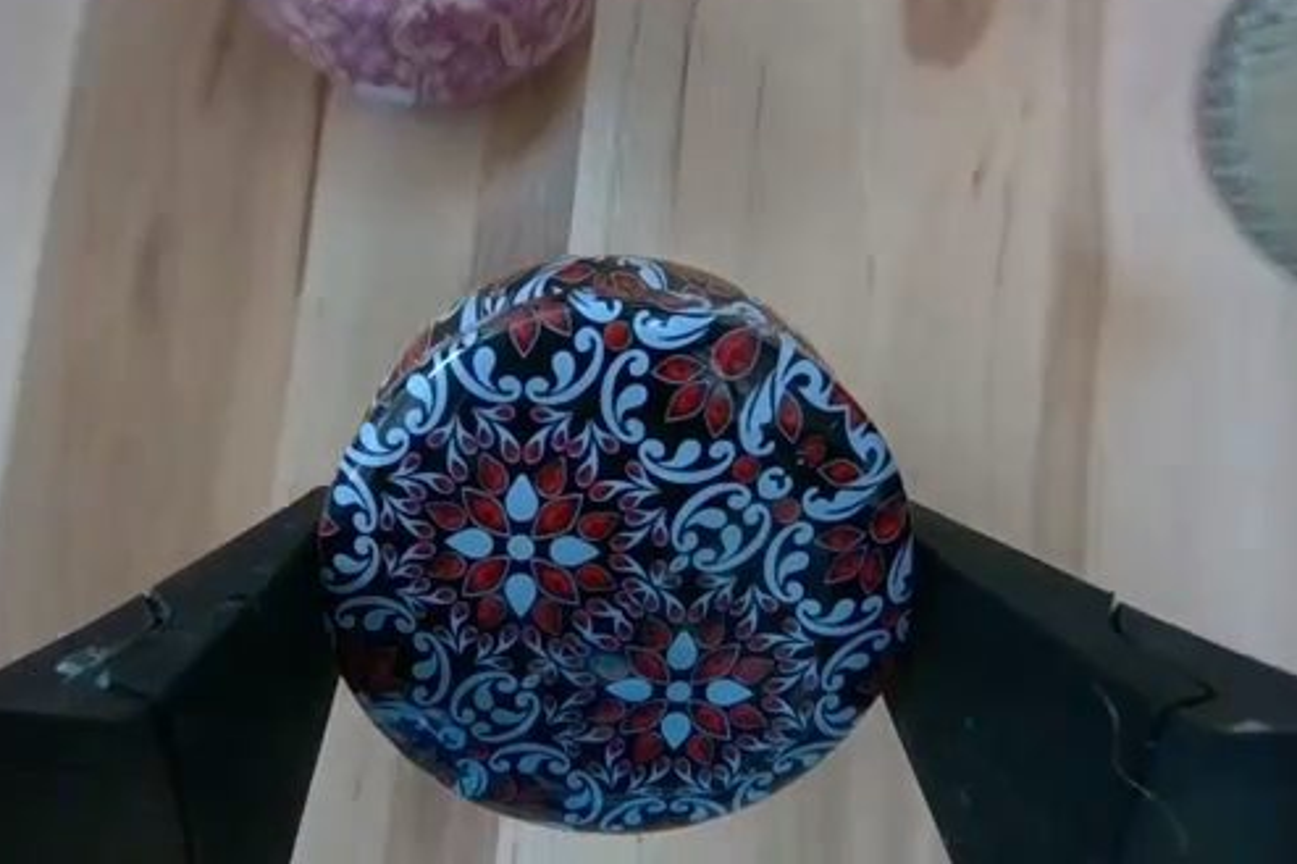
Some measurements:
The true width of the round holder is 59 mm.
